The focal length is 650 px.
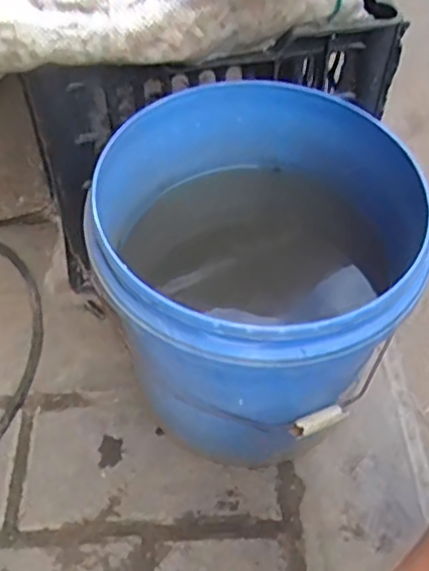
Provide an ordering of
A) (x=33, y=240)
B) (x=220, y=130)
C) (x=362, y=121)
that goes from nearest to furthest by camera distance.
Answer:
(x=362, y=121) → (x=220, y=130) → (x=33, y=240)

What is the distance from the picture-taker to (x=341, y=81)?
0.627 metres

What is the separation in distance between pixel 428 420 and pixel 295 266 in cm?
28.0

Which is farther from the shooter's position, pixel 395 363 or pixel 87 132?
pixel 395 363

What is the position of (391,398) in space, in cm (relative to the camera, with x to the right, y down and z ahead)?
(18.2, 11.6, 68.5)

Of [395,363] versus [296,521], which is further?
[395,363]

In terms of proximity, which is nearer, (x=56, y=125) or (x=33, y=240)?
(x=56, y=125)

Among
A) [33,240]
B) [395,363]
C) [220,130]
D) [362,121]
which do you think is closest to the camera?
[362,121]

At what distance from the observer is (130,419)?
670 millimetres

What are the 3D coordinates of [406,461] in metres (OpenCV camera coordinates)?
(0.185, 0.169, 0.647)

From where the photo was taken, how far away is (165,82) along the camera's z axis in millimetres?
568

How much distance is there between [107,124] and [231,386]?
0.868ft

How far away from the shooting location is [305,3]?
0.544 m

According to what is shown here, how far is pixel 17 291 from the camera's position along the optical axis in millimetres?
763

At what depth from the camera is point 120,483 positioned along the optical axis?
0.633m

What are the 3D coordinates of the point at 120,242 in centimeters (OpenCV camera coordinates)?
(-8.3, -3.9, 58.2)

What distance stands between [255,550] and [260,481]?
60 millimetres

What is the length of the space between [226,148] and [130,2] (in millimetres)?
179

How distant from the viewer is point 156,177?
60.0 cm

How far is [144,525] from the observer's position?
0.611 meters

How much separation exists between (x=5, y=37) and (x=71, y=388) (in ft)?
1.195

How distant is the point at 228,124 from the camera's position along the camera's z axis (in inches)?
23.87

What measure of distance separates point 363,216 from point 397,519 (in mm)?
279
